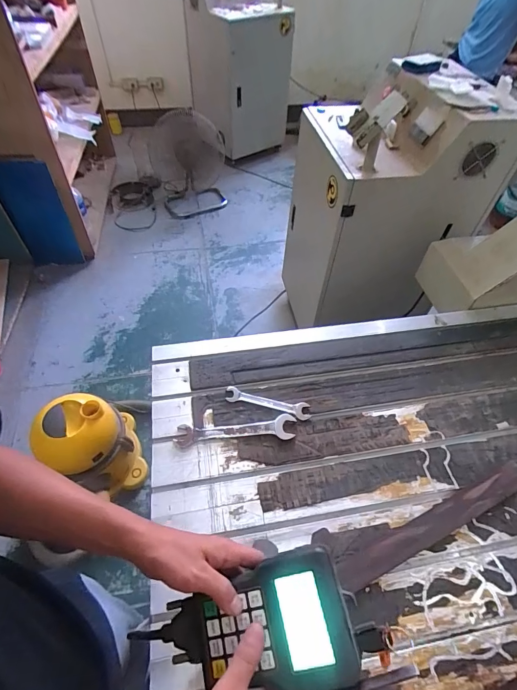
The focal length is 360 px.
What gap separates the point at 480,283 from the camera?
42.21 inches

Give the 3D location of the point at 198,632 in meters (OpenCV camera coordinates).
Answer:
(-0.061, 0.291, 0.363)

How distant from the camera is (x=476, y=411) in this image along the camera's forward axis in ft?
2.692

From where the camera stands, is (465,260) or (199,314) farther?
(199,314)

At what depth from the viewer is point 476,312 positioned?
3.342 feet

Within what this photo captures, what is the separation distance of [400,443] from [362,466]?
0.107m

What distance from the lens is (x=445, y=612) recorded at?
1.942 ft

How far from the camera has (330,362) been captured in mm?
890

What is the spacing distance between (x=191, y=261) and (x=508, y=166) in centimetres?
167.1

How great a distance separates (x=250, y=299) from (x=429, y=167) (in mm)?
1167

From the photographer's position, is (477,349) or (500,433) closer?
(500,433)

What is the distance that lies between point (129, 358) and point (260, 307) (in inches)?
29.68

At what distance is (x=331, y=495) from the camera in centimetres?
70.0

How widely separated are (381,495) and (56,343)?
1.719 m

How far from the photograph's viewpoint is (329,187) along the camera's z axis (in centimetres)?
120.8

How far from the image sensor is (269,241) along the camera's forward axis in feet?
7.898

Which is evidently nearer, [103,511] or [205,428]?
[103,511]

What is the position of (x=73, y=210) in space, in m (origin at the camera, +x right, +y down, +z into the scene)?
(-1.041, -0.754, 2.024)

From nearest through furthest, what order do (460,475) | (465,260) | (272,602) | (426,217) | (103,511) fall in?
(272,602) → (103,511) → (460,475) → (465,260) → (426,217)

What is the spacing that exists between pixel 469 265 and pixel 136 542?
1127 mm

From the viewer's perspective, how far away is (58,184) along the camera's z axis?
1872 millimetres

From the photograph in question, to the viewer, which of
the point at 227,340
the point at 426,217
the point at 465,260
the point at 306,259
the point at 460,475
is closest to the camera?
the point at 460,475

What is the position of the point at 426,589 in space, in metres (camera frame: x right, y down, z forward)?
(0.286, 0.415, 0.612)
